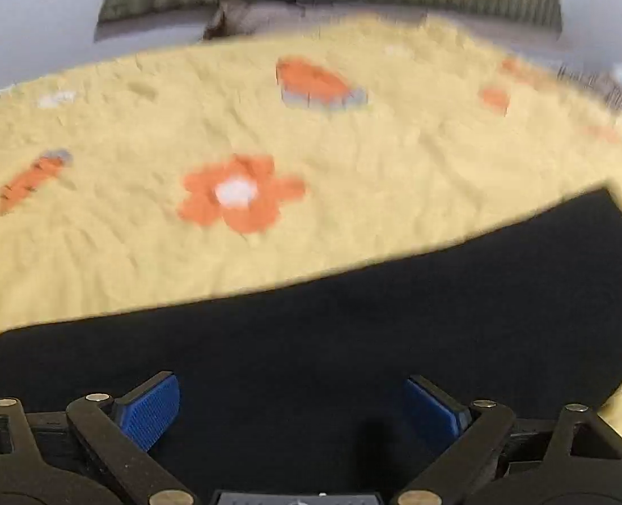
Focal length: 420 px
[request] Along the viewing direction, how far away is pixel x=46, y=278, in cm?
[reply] Around 23.7cm.
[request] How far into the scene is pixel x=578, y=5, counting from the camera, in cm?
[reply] 154.2cm from the camera.
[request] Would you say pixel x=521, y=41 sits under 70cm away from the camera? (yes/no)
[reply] No
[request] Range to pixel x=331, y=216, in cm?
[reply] Somewhere near 29.8cm.
